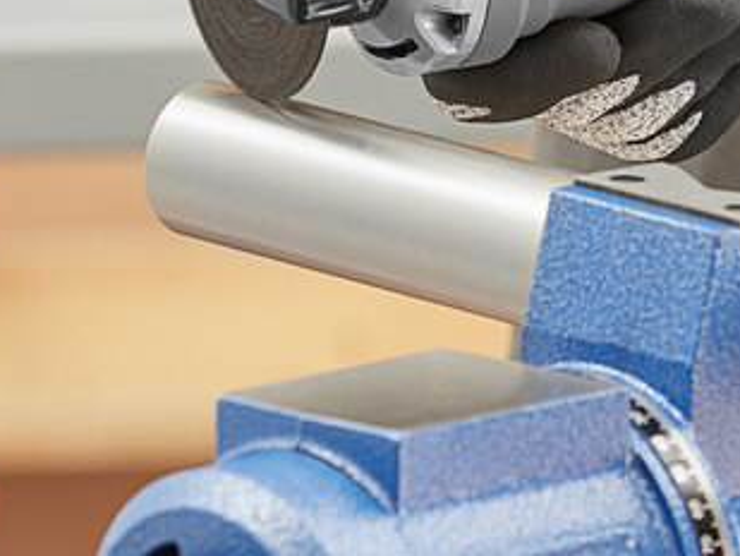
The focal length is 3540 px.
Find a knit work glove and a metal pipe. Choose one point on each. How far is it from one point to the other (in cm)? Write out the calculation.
Knit work glove: at (640, 44), depth ≈ 107.1 cm
Metal pipe: at (350, 197), depth ≈ 98.1 cm
Gap across the image ≈ 9.0 cm
Depth gap = 107.1 - 98.1 = 9.0 cm
Total distance = √(gap across the image² + depth gap²) = √(9.0² + 9.0²) = 12.7 cm
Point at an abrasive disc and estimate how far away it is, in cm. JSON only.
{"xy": [240, 17], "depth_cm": 104.9}
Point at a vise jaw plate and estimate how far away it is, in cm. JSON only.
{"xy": [717, 204], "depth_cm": 91.1}
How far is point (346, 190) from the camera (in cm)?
98.3
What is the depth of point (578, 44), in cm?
105.3
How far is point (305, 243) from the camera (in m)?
0.99
